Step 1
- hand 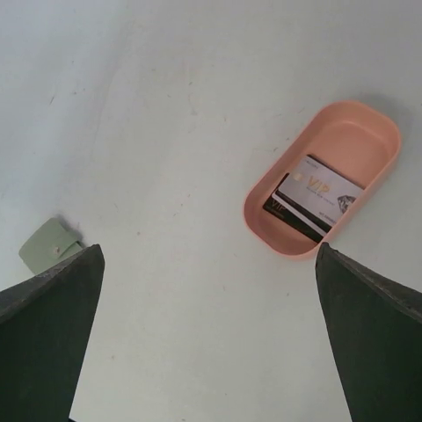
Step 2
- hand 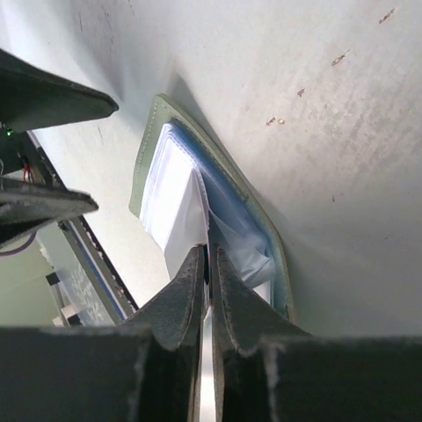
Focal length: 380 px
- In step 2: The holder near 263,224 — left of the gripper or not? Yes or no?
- No
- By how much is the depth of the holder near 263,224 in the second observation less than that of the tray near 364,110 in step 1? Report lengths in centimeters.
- 28.1 cm
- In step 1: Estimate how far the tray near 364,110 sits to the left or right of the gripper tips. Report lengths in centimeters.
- Right 17.2 cm
